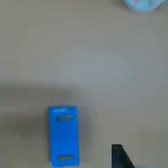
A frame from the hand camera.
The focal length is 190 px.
If we only count the gripper's forward direction, how far is the eraser at pixel (64, 135) from the fingertips, in centimeters? A rough figure will do.
=> 19 cm
